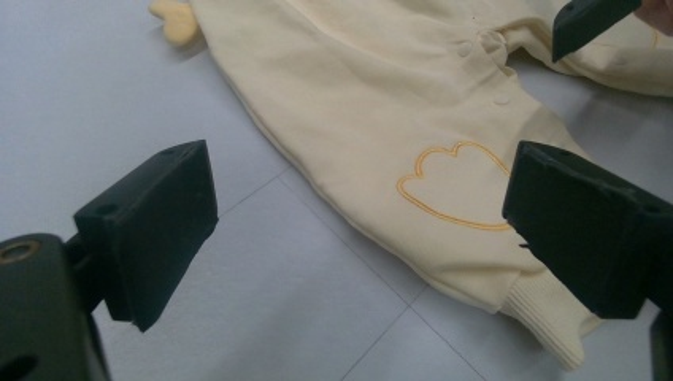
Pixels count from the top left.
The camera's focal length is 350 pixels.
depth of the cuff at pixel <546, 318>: 129 millimeters.
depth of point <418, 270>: 147 millimeters.
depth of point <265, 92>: 201 millimeters.
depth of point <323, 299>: 152 millimeters.
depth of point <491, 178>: 174 millimeters.
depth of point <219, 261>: 159 millimeters.
